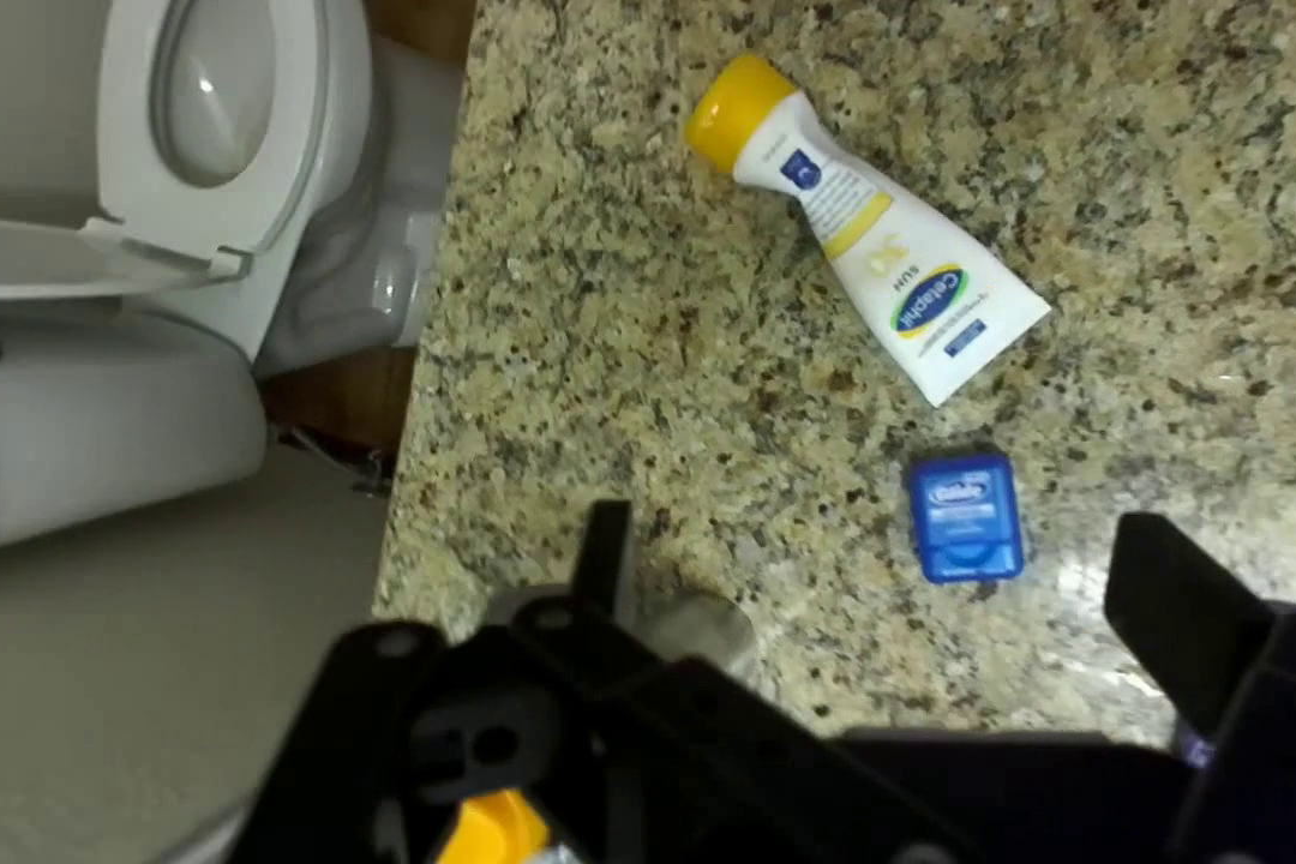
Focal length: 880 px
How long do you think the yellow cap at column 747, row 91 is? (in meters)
It's 0.044 meters long.

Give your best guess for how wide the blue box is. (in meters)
0.041 meters wide.

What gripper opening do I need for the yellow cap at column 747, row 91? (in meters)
Close to 0.025 meters.

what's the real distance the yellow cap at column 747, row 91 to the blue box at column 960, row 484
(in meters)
Best guess: 0.180 meters.

